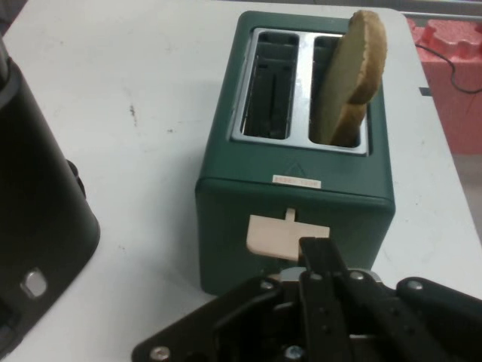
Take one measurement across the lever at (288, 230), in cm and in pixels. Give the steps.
Physical size ≈ 3.2 cm
Opposite edges: (284, 258), (292, 209)
Apparent size = sqrt((292 - 284)^2 + (258 - 209)^2) = 50 px
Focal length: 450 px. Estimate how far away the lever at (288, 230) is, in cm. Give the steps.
Depth = focal length * physical size / apparent size = 450 * 3.2 / 50 = 28.8 cm
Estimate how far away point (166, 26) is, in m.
0.684
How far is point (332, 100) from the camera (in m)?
0.350
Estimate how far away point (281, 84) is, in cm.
42.7
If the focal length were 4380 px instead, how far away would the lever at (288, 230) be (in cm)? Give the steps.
Depth = focal length * physical size / apparent size = 4380 * 3.2 / 50 = 280.3 cm
